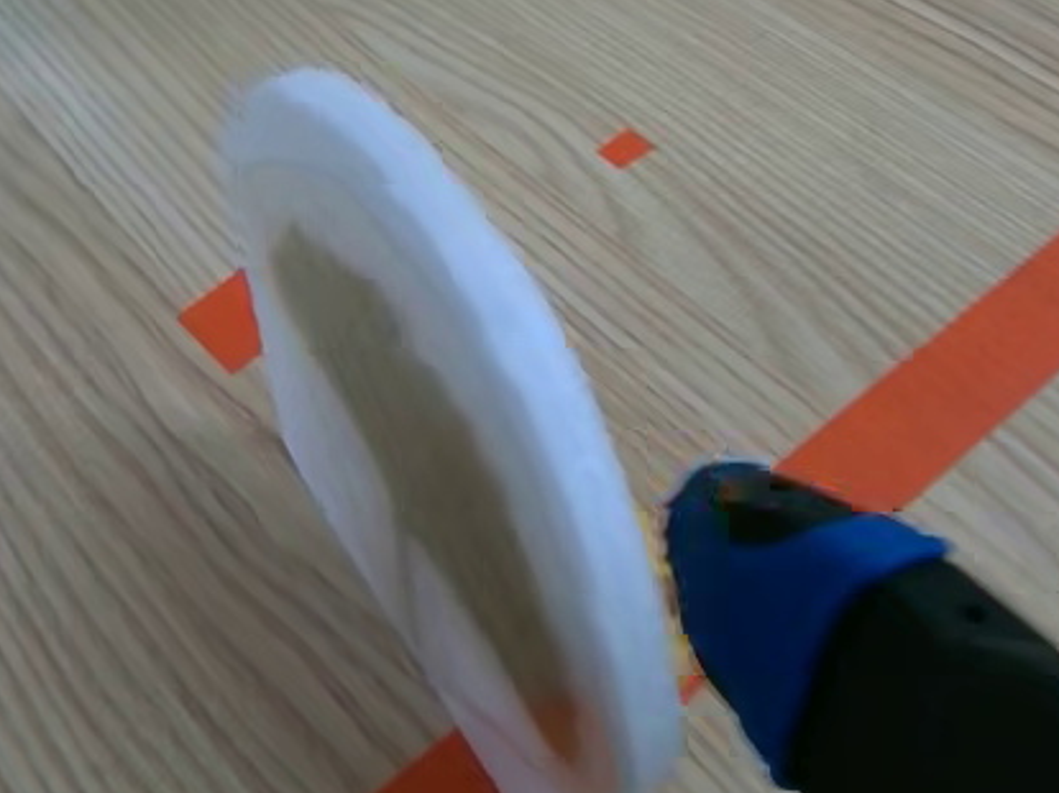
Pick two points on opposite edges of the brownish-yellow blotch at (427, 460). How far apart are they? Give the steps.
Actual size ≈ 5.8 cm
Opposite edges: (315, 244), (577, 751)
Size in the image = √((577 − 315)² + (751 − 244)²) = 571 px
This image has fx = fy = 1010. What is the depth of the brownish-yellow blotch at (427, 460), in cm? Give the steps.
Depth = focal length × actual size / size in the image = 1010 × 5.8 / 571 = 10.3 cm
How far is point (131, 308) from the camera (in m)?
0.205
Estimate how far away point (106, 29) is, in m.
0.251
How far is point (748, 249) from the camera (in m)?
0.200
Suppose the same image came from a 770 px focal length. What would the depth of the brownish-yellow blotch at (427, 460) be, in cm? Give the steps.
Depth = focal length × actual size / size in the image = 770 × 5.8 / 571 = 7.8 cm
